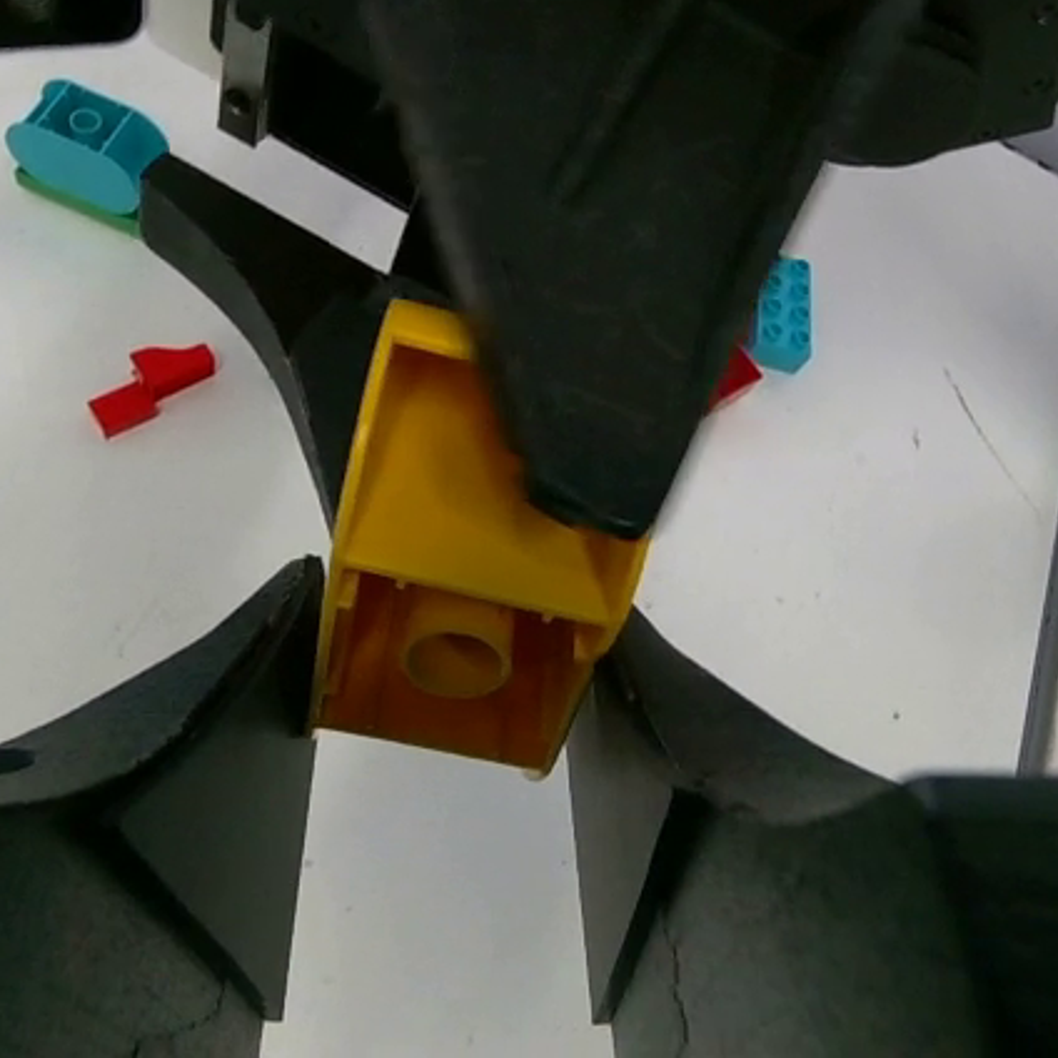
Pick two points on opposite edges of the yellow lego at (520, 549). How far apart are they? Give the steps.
True span ≈ 3.4 cm
Edges: (338, 509), (640, 576)
Apparent span = √((640 − 338)² + (576 − 509)²) = 309 px
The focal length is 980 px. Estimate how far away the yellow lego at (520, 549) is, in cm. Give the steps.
Depth = focal length × true span / apparent span = 980 × 3.4 / 309 = 10.8 cm
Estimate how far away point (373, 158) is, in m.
0.194
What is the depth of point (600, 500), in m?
0.094
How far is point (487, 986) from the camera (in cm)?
36.5
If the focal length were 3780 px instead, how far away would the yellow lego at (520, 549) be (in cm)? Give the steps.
Depth = focal length × true span / apparent span = 3780 × 3.4 / 309 = 41.6 cm
